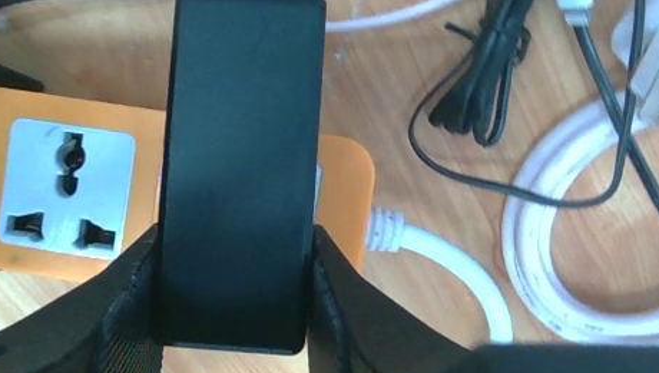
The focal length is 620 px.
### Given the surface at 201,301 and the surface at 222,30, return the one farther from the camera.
surface at 222,30

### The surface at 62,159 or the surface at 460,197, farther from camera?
surface at 460,197

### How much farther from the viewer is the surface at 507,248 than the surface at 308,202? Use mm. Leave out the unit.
93

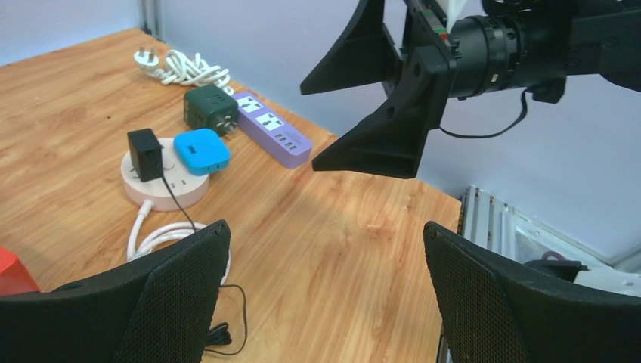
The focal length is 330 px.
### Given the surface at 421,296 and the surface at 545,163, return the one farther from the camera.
surface at 545,163

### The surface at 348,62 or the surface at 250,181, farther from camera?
surface at 250,181

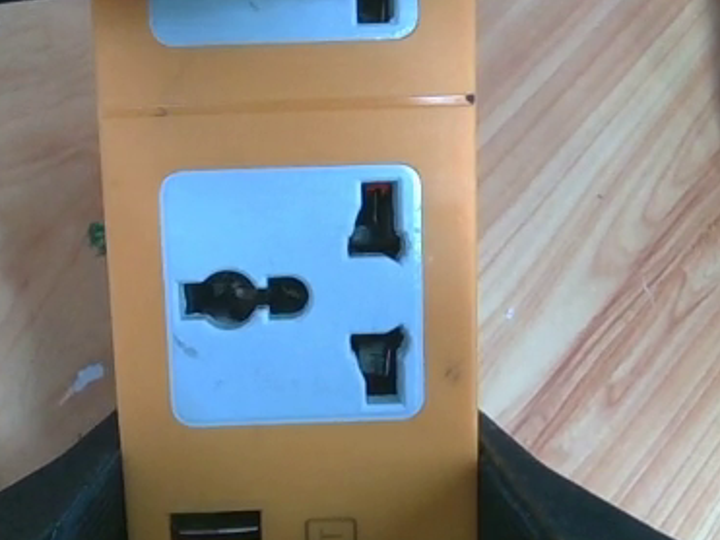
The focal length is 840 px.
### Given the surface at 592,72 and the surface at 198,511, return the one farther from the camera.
surface at 592,72

